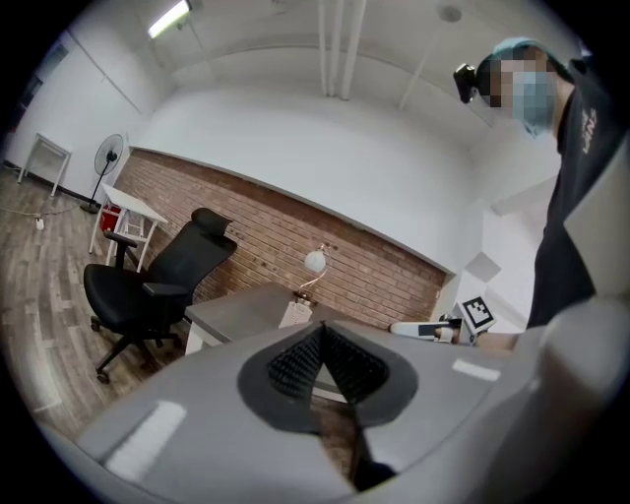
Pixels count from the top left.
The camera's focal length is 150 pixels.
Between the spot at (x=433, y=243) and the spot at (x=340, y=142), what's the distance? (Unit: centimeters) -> About 117 cm.
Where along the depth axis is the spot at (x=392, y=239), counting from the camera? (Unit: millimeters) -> Depth: 1041 mm.
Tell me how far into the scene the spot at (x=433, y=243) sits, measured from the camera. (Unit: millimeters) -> It's about 1021 mm away.
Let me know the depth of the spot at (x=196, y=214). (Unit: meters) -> 0.91 m, roughly.
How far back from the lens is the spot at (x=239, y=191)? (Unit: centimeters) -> 122 cm from the camera.
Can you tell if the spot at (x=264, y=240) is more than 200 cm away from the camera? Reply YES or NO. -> NO
